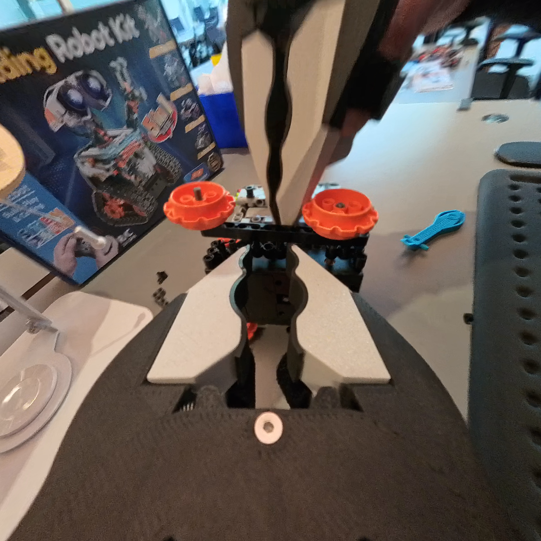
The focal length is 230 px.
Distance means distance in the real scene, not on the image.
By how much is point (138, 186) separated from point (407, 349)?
0.378 m

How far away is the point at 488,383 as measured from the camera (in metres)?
0.158

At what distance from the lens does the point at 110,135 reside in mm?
285

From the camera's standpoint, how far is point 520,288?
18.9cm

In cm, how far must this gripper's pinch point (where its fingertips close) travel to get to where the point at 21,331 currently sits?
34.8

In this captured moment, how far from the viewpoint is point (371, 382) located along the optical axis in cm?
6.2

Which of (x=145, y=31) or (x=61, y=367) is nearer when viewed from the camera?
(x=61, y=367)

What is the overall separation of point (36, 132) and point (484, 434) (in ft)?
1.513

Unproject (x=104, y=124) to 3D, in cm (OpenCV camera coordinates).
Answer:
(-20.3, -17.9, 27.7)

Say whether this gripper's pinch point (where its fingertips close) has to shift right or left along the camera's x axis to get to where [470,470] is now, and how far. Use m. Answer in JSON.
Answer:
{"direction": "right", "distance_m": 0.040}

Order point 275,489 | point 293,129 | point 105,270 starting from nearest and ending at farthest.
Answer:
point 275,489, point 293,129, point 105,270

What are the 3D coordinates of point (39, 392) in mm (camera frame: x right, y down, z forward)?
(-220, 116, 216)

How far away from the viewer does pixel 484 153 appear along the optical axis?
0.335m

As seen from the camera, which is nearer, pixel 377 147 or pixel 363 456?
pixel 363 456

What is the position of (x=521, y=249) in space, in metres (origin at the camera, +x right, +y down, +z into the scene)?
(0.231, -0.020, 0.209)

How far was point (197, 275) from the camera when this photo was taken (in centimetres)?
28.8

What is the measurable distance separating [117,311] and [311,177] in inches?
10.70

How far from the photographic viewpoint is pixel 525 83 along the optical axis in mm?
1516

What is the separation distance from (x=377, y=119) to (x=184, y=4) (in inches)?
294.63

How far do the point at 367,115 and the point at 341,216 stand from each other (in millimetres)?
50

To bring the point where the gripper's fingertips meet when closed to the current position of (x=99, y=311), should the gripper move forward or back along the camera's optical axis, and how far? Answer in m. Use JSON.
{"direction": "forward", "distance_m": 0.124}

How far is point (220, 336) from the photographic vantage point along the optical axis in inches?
2.94

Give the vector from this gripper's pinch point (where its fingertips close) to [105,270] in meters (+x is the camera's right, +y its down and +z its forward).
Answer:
(-0.237, 0.015, 0.175)

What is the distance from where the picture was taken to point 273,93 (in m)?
0.118

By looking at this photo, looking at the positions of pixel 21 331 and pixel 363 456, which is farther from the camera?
pixel 21 331

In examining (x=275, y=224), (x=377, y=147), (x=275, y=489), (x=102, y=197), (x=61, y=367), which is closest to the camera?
(x=275, y=489)

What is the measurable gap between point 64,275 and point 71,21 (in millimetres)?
275
